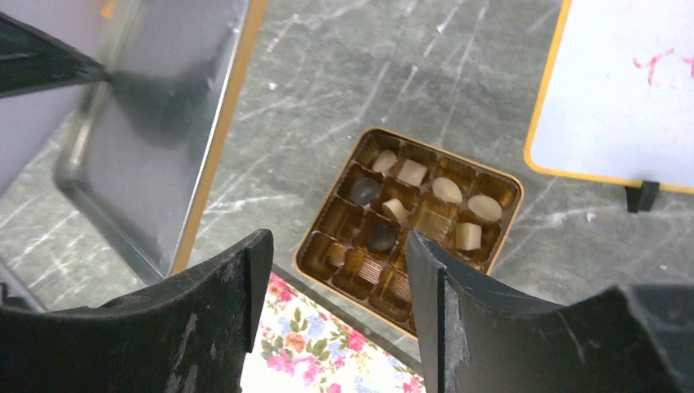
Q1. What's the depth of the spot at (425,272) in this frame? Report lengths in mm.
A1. It's 109 mm away.

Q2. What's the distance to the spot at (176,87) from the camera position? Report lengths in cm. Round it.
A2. Approximately 22 cm.

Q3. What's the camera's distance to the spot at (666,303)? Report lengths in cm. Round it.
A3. Its depth is about 3 cm.

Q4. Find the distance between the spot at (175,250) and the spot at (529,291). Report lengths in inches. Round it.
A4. I'd say 13 in.

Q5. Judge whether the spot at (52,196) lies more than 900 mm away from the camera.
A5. no

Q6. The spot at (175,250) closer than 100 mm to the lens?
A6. no

